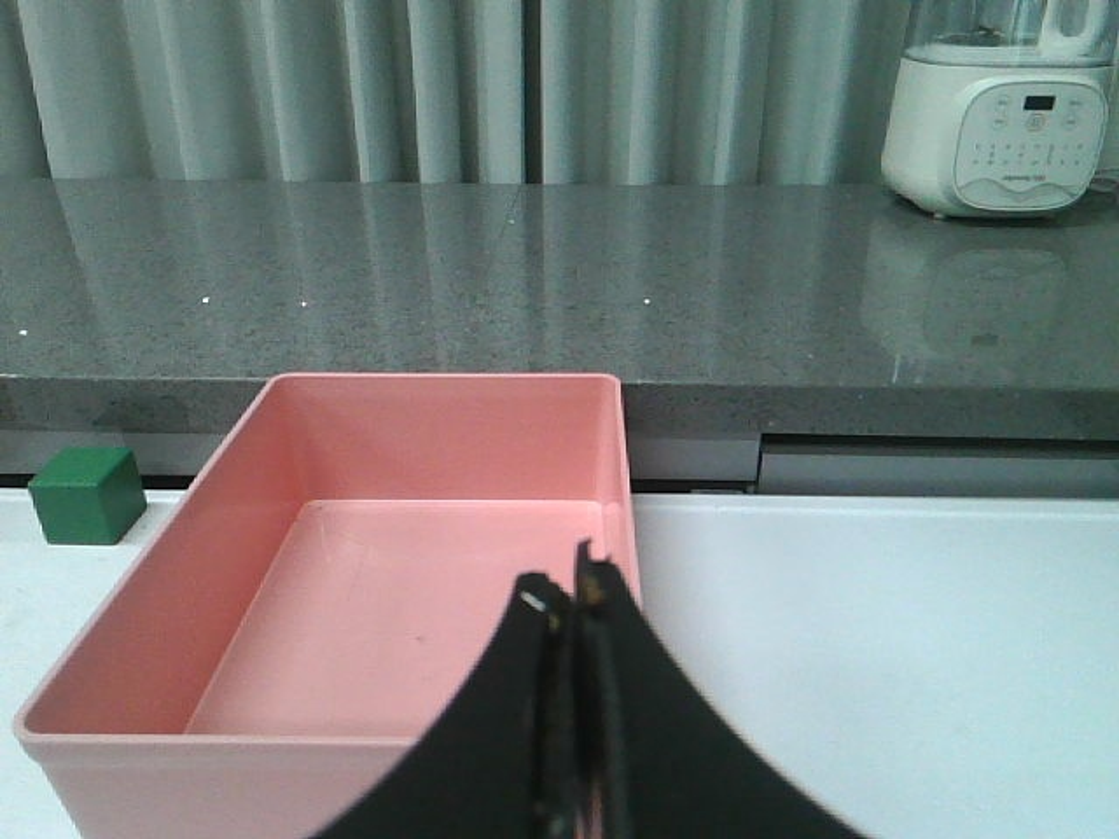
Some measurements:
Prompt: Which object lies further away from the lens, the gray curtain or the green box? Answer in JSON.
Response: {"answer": "gray curtain"}

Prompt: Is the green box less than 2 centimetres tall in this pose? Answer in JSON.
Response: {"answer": false}

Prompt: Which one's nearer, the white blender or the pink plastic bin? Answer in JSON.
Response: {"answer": "pink plastic bin"}

